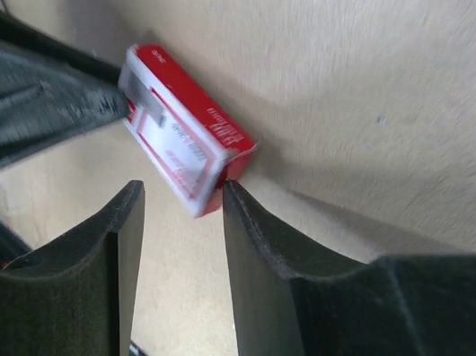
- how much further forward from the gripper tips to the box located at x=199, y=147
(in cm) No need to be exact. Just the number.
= 1
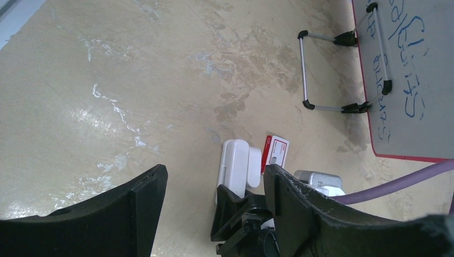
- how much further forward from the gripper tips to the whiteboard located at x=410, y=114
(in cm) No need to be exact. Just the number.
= 14
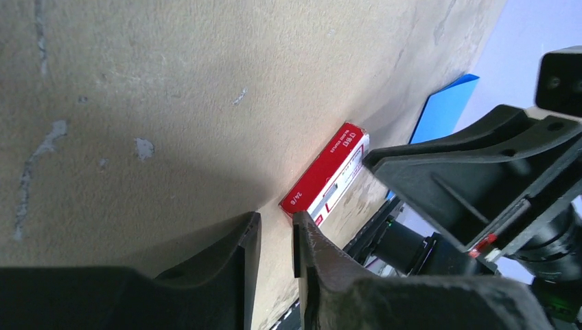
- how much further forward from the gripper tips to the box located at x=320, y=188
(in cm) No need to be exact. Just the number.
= 2
